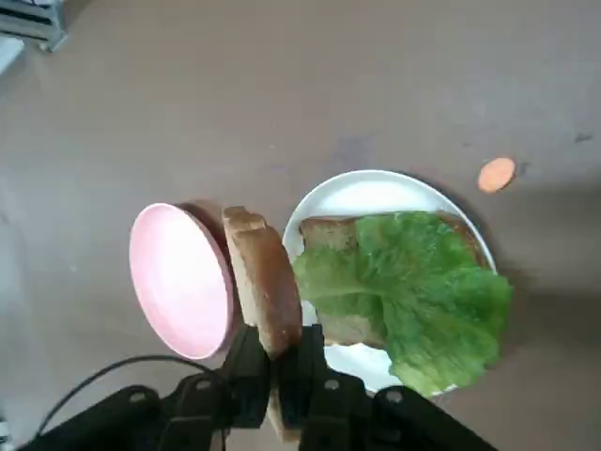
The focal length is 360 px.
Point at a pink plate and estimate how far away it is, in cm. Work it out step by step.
Location: (180, 274)
Endpoints: (156, 204), (207, 356)
Apparent span = √((207 − 156)² + (356 − 204)²) = 160 px
True span ≈ 19.5 cm
Distance = focal length × true span / apparent span = 360 × 19.5 / 160 = 43.9 cm
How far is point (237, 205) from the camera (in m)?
0.39
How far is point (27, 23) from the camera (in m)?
0.53
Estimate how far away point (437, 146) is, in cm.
25.9
